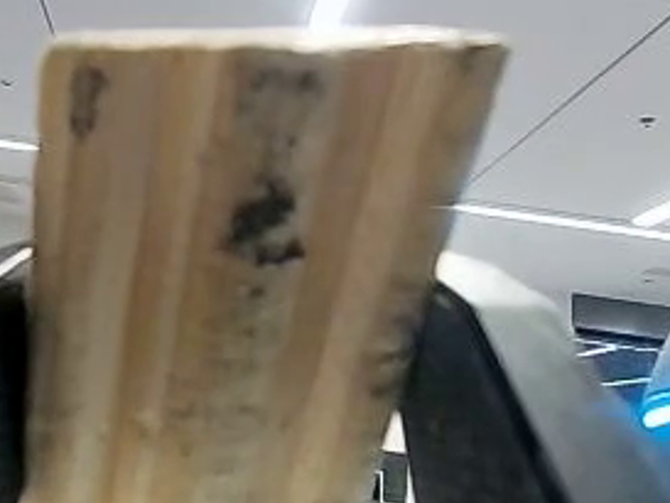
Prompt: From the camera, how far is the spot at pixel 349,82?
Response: 6.9 cm from the camera.

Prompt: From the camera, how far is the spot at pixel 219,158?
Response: 6.8 cm from the camera.

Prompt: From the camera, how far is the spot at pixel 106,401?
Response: 7.8 cm from the camera.

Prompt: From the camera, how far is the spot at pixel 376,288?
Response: 7.9 cm from the camera.

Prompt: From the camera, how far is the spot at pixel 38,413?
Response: 8.0 cm from the camera.

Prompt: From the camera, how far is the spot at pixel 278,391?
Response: 8.2 cm from the camera.

